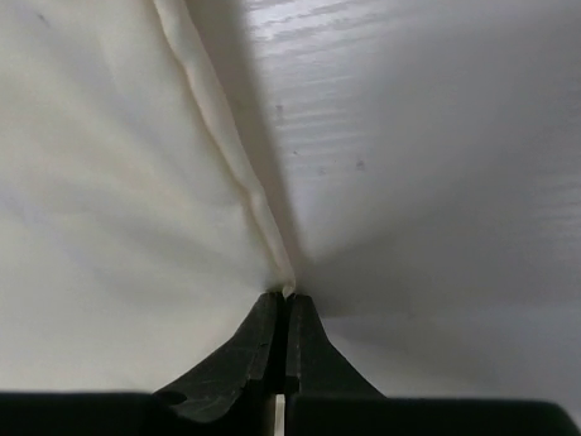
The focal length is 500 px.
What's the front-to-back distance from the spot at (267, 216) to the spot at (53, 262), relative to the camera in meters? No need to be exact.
about 0.04 m
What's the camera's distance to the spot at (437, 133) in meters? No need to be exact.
about 0.11 m
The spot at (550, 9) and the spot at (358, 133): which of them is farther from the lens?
the spot at (358, 133)
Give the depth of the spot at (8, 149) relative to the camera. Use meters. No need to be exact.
about 0.15 m
